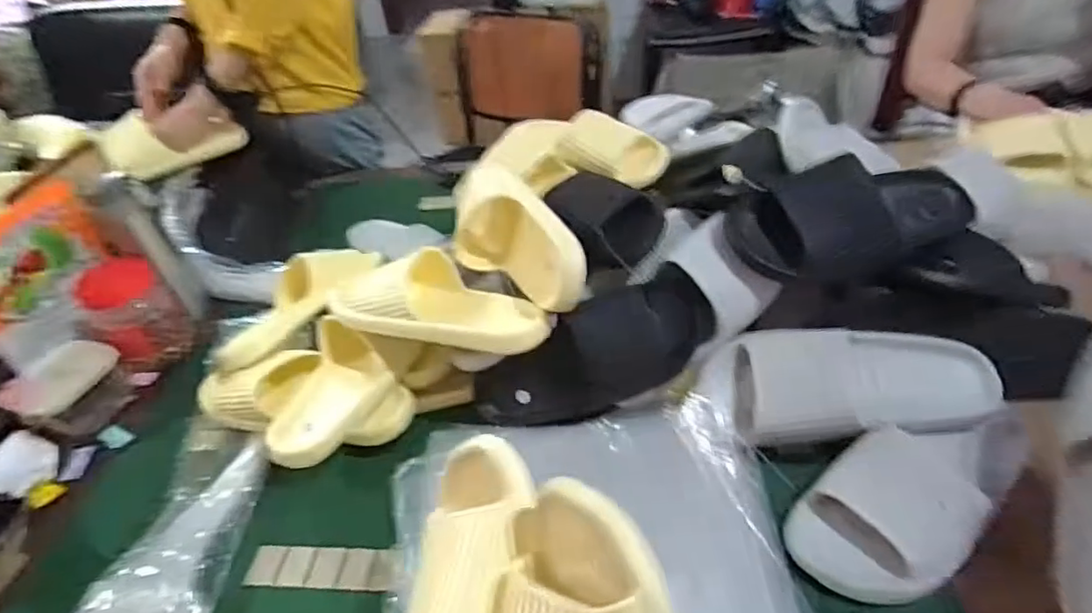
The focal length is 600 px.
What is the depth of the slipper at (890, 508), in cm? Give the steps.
Edges: (1010, 410), (830, 590)
Physical size across the view ≈ 23.1 cm
Size in pixels = √((1010 - 830)² + (590 - 410)²) = 255 px
Depth = focal length × physical size / size in pixels = 600 × 23.1 / 255 = 54.4 cm
